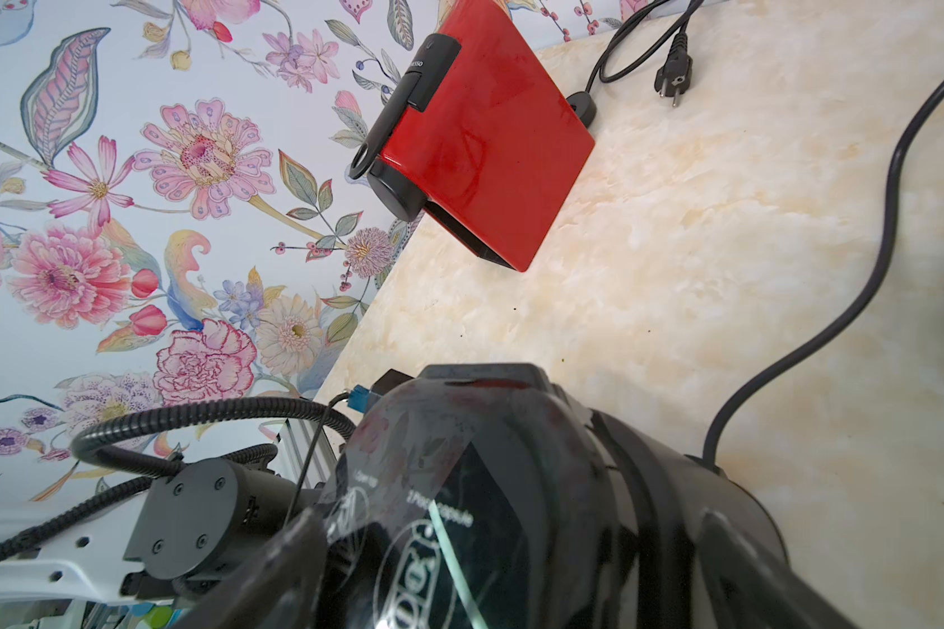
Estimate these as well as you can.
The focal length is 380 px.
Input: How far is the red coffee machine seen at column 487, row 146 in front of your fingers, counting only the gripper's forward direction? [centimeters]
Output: roughly 35.8 centimeters
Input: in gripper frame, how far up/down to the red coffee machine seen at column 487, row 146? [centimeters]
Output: 6.6 centimeters up
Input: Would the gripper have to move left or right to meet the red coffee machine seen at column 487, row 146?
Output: left
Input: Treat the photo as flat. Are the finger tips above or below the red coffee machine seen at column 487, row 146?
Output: below
